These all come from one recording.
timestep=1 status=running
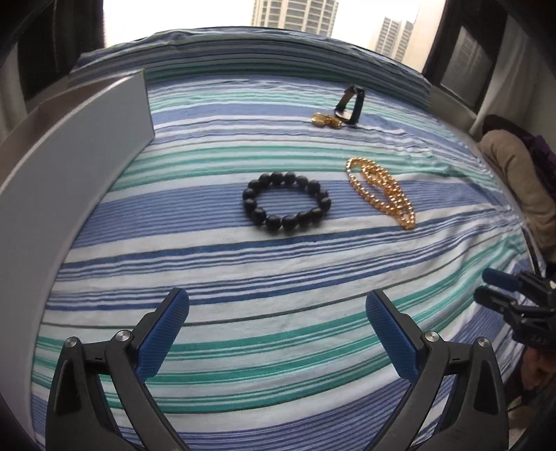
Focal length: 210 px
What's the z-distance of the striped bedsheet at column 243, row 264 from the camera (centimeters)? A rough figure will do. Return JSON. {"result_cm": 15}
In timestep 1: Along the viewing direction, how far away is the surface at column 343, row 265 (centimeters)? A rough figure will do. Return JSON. {"result_cm": 16}
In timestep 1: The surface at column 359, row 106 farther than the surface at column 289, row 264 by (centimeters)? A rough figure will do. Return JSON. {"result_cm": 13}
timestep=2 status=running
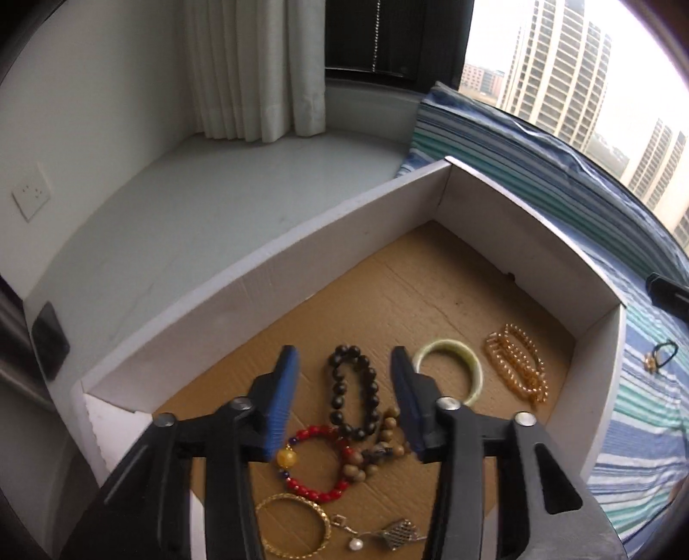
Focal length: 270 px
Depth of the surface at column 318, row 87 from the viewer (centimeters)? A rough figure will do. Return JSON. {"result_cm": 45}
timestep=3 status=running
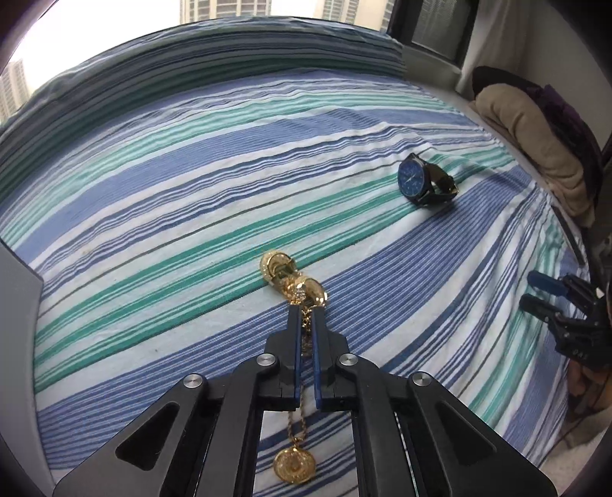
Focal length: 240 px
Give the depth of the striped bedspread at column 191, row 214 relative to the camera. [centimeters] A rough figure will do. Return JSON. {"result_cm": 17}
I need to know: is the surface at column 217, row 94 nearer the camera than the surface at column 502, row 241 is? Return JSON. {"result": false}
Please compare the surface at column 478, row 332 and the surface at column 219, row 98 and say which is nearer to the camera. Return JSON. {"result": "surface at column 478, row 332"}
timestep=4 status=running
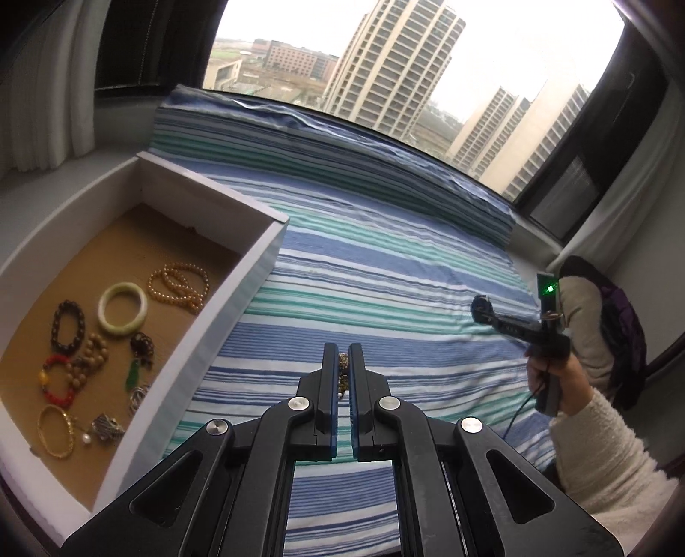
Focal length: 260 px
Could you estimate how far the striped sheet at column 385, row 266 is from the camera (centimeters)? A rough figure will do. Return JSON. {"result_cm": 52}
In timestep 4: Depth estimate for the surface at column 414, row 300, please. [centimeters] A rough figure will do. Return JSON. {"result_cm": 49}
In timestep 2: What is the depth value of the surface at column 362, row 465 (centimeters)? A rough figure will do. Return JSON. {"result_cm": 18}
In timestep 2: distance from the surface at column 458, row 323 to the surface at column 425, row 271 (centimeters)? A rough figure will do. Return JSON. {"result_cm": 8}
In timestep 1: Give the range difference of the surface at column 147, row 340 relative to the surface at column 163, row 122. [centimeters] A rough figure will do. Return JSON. {"result_cm": -19}
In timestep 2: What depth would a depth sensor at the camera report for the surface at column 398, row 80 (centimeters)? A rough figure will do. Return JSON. {"result_cm": 50}
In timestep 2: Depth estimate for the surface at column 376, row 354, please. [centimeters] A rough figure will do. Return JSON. {"result_cm": 25}
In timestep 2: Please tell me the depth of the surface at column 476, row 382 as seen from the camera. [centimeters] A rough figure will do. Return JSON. {"result_cm": 22}
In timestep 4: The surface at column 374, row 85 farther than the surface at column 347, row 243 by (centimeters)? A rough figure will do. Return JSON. {"result_cm": 8}
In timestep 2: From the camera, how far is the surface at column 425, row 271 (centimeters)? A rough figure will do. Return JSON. {"result_cm": 31}
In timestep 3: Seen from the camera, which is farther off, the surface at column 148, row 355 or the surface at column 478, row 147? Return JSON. {"result": "surface at column 478, row 147"}
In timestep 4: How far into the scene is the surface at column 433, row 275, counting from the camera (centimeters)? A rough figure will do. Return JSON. {"result_cm": 56}
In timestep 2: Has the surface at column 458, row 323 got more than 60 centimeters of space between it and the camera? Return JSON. {"result": false}
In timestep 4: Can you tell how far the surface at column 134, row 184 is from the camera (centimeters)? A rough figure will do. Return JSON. {"result_cm": 33}
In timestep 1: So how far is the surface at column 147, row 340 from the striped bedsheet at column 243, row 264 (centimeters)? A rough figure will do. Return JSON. {"result_cm": 10}
